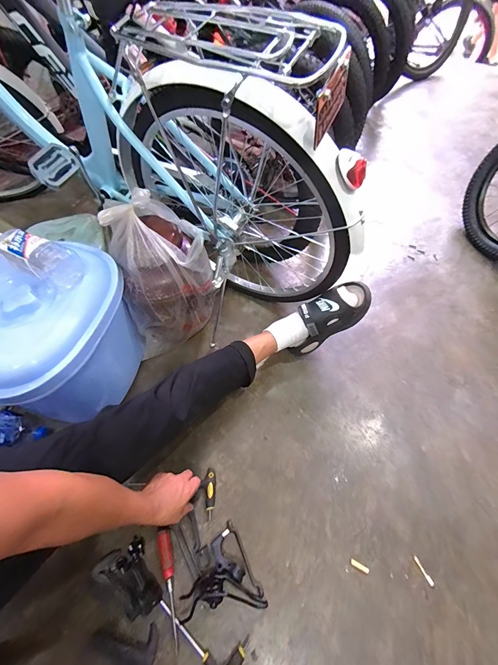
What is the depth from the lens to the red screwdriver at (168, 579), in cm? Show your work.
Opposite edges: (162, 528), (178, 663)
True size across the line of sight ≈ 26.8 cm
Size in pixels = √((178 - 162)² + (663 - 528)²) = 136 px
Focal length ≈ 300 px
Distance from the camera = focal length · true size / size in pixels = 300 · 26.8 / 136 = 59.1 cm
